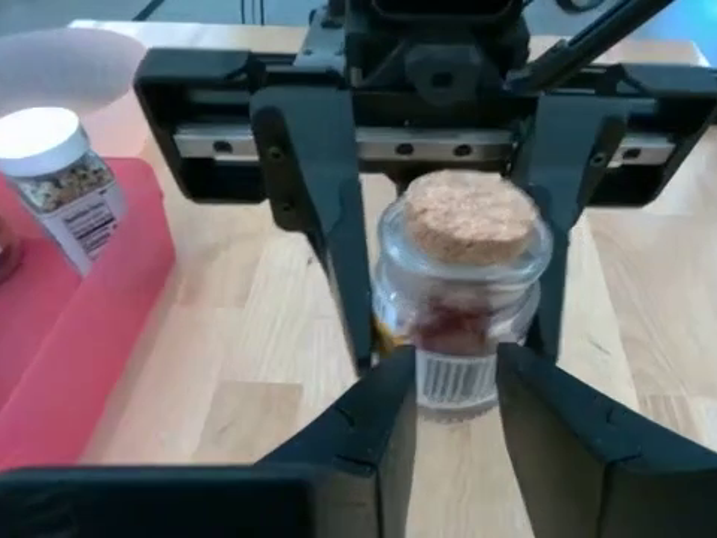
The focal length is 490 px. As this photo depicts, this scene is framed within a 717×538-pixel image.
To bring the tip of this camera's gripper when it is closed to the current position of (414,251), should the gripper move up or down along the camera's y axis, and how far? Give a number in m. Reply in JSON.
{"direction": "up", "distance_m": 0.024}

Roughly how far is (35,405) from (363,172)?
0.170 m

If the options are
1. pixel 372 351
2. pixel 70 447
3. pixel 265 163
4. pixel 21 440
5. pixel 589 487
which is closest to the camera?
pixel 589 487

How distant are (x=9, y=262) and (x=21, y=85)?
19.0cm

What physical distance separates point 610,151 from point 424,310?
9.1cm

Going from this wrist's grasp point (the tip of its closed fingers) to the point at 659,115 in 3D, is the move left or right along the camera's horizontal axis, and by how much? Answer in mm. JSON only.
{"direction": "right", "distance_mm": 83}

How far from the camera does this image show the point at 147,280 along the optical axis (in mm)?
306

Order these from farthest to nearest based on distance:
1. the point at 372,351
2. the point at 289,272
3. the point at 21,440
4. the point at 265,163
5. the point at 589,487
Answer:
the point at 289,272 > the point at 21,440 > the point at 265,163 > the point at 372,351 > the point at 589,487

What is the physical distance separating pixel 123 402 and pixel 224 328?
6.6cm

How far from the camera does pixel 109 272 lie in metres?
0.262

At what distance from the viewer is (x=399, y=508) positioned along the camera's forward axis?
75 millimetres

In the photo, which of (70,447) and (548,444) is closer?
(548,444)

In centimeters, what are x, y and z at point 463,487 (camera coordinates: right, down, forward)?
(5.1, 10.7, 23.0)

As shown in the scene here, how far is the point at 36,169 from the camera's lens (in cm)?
25.2

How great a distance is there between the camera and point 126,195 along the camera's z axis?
294 mm

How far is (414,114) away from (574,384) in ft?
0.367

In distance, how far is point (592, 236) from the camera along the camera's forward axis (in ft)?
1.094

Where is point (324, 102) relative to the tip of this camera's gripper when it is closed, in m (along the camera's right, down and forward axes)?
(-0.030, -0.067, 0.031)

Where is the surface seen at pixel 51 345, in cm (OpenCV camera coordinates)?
(-13.2, 3.3, 22.2)

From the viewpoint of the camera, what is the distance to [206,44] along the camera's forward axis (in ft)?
1.821

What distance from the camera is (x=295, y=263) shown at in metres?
0.334

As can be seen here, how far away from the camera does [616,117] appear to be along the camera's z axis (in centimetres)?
13.7

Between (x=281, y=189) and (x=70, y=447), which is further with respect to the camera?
(x=70, y=447)

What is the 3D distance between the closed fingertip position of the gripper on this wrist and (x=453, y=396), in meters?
0.013

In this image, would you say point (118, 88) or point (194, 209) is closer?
point (194, 209)

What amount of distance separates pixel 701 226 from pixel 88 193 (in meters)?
0.402

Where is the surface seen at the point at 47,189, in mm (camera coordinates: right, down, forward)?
(-156, -40, 260)
